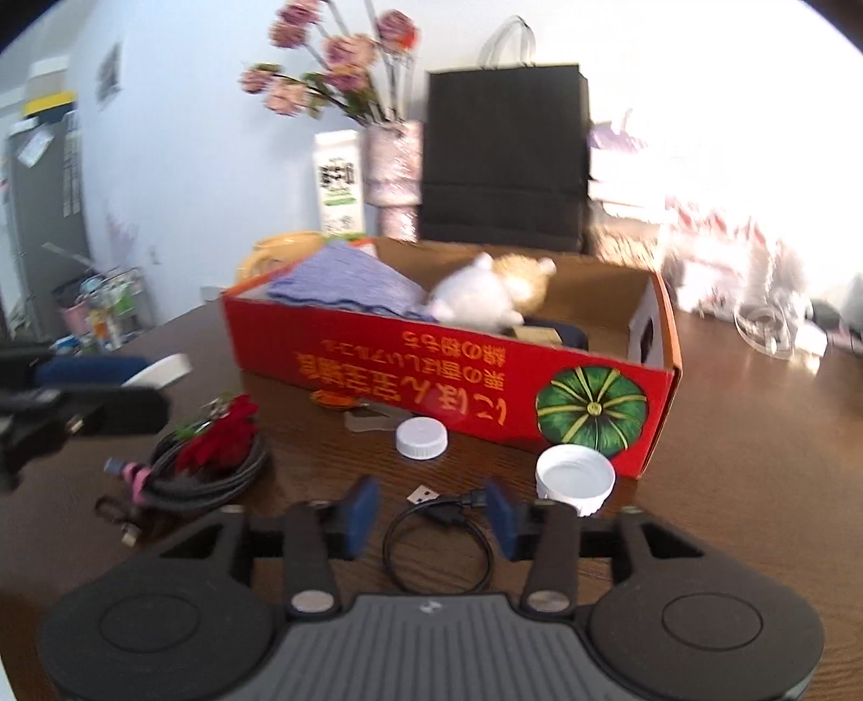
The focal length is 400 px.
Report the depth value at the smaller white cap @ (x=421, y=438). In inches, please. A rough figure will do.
approx. 9in
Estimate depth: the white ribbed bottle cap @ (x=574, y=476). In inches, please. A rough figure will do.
approx. 7in
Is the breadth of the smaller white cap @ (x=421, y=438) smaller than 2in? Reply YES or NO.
YES
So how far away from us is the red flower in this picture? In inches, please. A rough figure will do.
approx. 8in
